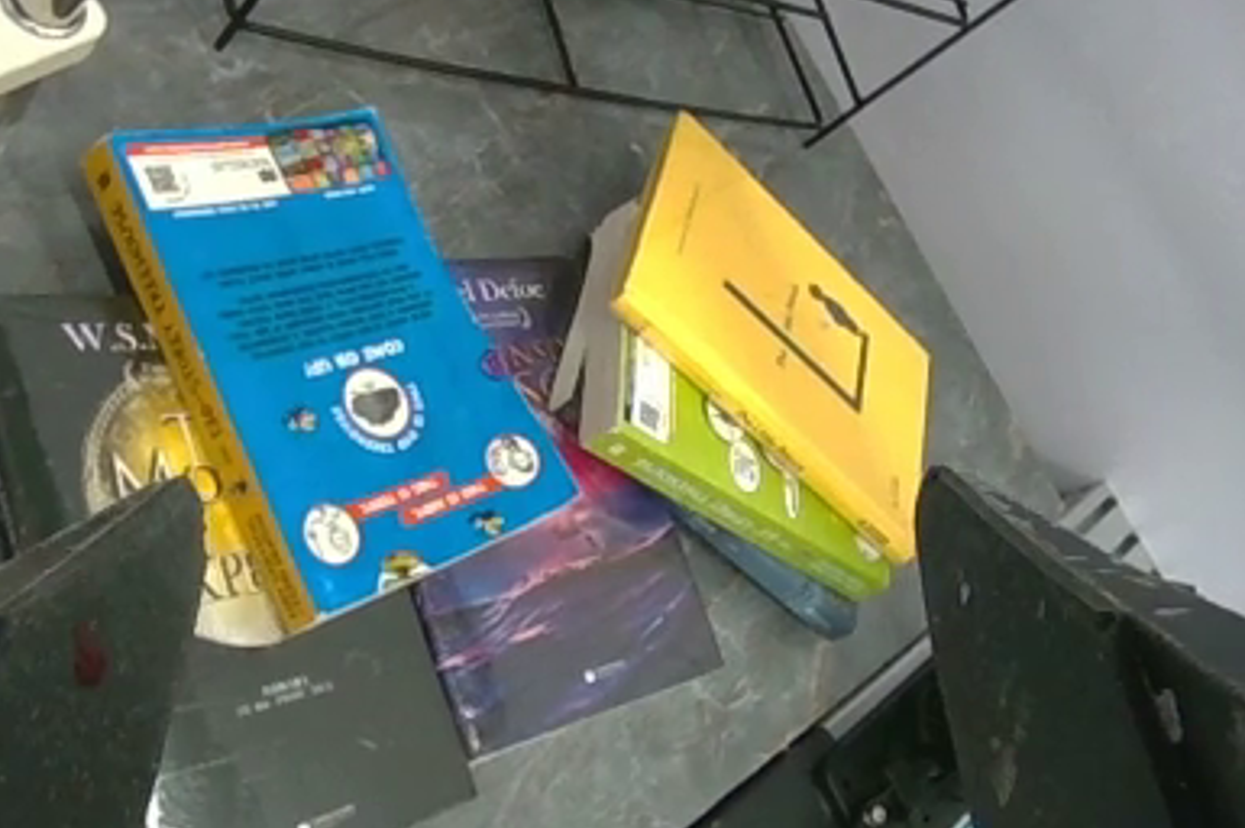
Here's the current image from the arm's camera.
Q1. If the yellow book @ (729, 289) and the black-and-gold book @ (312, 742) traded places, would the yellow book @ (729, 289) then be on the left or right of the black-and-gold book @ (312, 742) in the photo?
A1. Left.

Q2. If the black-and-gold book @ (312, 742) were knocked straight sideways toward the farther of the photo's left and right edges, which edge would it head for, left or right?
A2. Right.

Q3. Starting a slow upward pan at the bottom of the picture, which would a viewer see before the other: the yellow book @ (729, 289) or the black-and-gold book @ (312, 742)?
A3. The black-and-gold book.

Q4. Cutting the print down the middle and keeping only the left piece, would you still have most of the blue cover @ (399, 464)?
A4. Yes.

